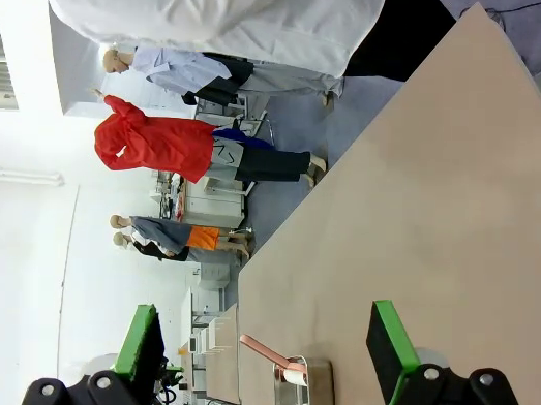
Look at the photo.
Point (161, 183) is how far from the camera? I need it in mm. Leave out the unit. 5465
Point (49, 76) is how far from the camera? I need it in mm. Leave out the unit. 3123
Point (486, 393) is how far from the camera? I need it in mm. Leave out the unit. 79
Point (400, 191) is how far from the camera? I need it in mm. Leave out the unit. 524
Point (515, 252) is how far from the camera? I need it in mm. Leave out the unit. 322
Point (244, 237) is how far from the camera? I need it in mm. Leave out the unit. 4700
